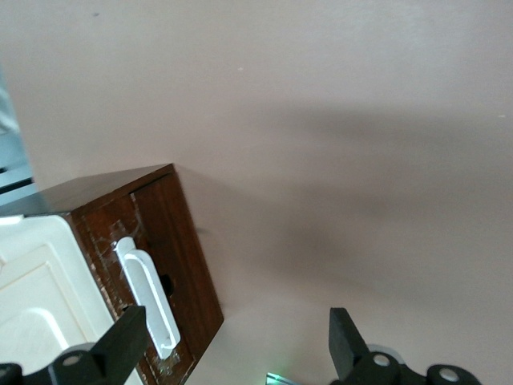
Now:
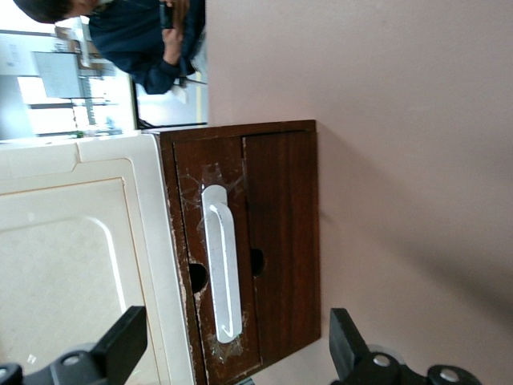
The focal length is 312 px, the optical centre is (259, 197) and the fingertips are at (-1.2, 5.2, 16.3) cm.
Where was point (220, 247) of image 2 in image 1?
[146, 282]
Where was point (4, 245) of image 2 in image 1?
out of view
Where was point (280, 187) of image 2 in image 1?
[166, 221]
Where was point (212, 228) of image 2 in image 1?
[132, 271]
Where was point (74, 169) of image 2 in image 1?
[1, 273]
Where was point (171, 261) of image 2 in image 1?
[107, 314]
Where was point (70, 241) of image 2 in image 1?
[15, 340]
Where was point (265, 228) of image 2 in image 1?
[166, 256]
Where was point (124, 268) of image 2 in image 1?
[71, 338]
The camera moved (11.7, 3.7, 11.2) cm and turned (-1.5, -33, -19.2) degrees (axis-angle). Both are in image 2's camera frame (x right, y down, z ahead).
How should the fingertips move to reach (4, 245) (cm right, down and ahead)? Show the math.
In image 1: out of view, so can't triangulate
Estimated depth ≈ 27.9 cm
Right of the camera ≈ -23.0 cm
Down from the camera ≈ 4.3 cm
Offset = (right, down, depth) − fingertips = (-23.0, 4.3, 27.9) − (-1.2, 5.2, 16.3) = (-21.8, -0.9, 11.6) cm
If I closed now, would that point be between the fingertips? no
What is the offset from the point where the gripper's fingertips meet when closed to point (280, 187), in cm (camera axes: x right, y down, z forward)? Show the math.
In image 1: (166, 221)
Lens distortion: small
Corrected for the turn = (166, 221) rotated by (1.5, 33, 19.2) degrees = (346, 211)
Parallax in x = 346 − 280 = 66 px
Pixels from centre = 346 − 259 = 87 px
Depth = (focal length × move right − pixels from centre × move ahead) ÷ parallax = (312 × 11.7 − 87 × 11.2) ÷ 66 = (3650.4 − 974.4) ÷ 66 = 2676 ÷ 66 = 40.5 cm
Right of the camera = (x − centre x) × depth ÷ focal length = (280 − 259) × 40.5 ÷ 312 = 2.7 cm
Down from the camera = (y − centre y) × depth ÷ focal length = (187 − 197) × 40.5 ÷ 312 = -1.3 cm
Offset = (right, down, depth) − fingertips = (2.7, -1.3, 40.5) − (-1.2, 5.2, 16.3) = (3.9, -6.5, 24.2) cm
If I closed now, would that point be between the fingertips? no
